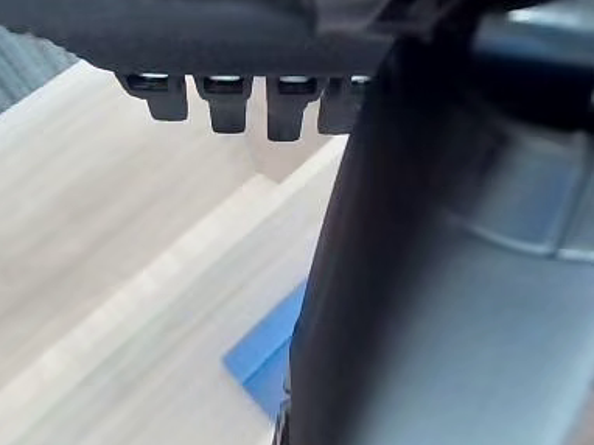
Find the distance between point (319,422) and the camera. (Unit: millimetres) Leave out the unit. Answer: 63
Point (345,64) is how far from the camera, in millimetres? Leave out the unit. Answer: 71
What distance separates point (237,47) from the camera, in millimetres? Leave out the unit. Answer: 64
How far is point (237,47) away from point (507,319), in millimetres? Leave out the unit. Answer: 48
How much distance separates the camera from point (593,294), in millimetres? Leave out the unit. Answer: 43
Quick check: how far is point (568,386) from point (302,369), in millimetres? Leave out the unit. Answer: 32
